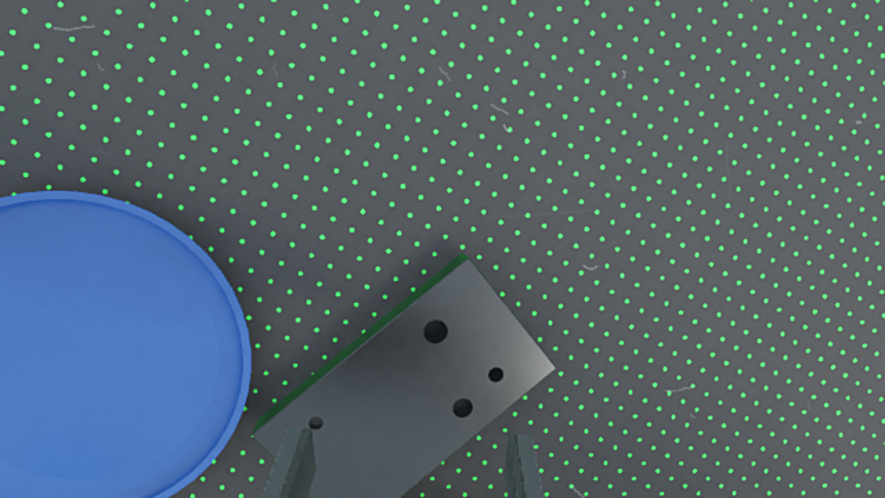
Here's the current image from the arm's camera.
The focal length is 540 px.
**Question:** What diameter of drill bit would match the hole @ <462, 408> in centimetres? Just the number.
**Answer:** 0.9

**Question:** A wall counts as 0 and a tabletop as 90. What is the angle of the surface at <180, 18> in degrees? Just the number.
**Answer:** 90

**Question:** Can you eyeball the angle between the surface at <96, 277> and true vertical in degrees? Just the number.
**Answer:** 90

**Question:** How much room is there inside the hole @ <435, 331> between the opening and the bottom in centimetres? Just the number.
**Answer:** 1.0

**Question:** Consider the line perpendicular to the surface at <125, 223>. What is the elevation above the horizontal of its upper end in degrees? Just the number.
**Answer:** 67

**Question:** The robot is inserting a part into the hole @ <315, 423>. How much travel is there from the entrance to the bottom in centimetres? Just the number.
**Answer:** 0.4

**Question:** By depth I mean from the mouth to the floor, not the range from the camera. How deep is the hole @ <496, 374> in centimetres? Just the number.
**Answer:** 0.8

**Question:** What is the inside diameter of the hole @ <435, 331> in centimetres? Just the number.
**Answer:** 1.0

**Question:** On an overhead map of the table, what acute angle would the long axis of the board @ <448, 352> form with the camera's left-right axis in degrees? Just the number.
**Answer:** 38

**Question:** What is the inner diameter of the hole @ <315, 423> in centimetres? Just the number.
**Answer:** 0.6

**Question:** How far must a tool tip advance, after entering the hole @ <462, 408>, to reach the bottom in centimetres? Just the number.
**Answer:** 0.7

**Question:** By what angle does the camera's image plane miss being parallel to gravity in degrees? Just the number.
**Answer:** 78

